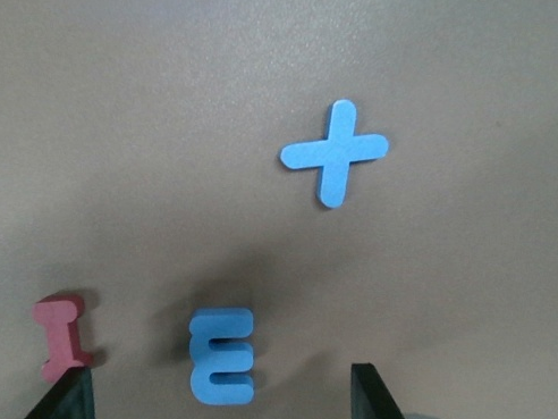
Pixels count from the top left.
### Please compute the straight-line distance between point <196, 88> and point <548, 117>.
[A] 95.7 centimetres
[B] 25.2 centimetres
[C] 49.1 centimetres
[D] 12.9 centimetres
D

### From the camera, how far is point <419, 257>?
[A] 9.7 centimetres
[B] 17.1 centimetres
B

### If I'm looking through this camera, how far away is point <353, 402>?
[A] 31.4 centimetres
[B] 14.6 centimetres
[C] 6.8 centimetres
B

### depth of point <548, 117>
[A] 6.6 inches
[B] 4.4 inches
A

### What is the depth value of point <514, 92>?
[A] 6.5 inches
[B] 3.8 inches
A

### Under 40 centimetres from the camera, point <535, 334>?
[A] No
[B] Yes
B

